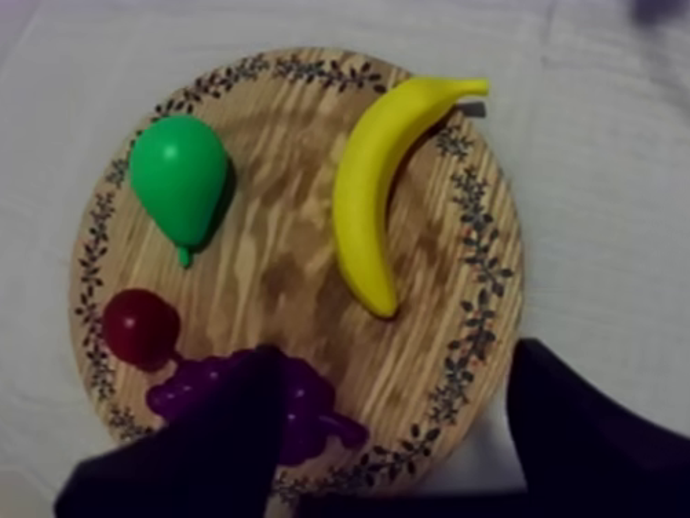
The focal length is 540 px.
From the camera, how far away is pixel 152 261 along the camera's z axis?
0.38m

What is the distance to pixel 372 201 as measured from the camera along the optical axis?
313mm

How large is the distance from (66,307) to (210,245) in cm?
14.2

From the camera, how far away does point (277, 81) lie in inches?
15.35

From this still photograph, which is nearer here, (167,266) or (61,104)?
(167,266)

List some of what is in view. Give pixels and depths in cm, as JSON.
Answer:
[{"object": "grapes", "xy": [305, 415], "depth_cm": 28.3}, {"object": "banana", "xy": [375, 186], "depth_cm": 31.5}, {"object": "round wooden board", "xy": [273, 263], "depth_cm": 35.7}]

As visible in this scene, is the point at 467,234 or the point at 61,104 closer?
the point at 467,234

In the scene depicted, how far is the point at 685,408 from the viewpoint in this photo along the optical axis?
264 mm

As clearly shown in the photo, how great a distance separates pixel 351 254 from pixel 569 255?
13.3cm

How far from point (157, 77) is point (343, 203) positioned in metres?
0.24

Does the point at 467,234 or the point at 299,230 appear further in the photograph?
the point at 299,230

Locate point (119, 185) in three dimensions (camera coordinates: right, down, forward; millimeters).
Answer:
(-180, -58, 394)

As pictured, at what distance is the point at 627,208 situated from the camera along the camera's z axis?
0.991ft

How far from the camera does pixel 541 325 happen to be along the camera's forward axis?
0.30 metres

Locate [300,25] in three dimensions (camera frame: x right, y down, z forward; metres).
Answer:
(-0.038, -0.189, 0.404)

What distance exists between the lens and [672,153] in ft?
0.98

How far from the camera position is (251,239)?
36.6cm

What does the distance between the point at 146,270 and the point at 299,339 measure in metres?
0.13
